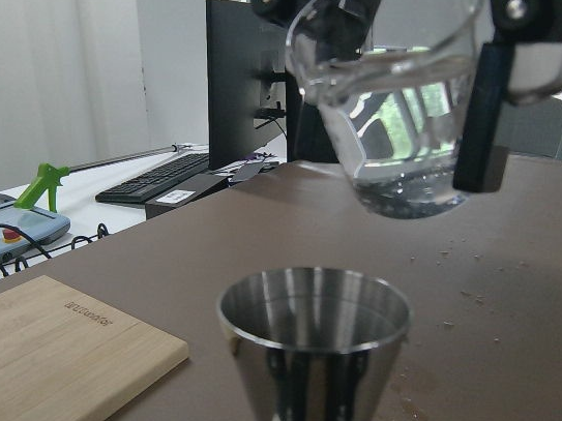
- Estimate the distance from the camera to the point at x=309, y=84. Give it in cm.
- 13.7 centimeters
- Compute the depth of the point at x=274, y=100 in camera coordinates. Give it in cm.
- 118.8 centimeters
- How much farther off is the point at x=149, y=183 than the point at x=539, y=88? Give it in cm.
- 110.1 centimeters
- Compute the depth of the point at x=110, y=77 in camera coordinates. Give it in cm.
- 237.4 centimeters
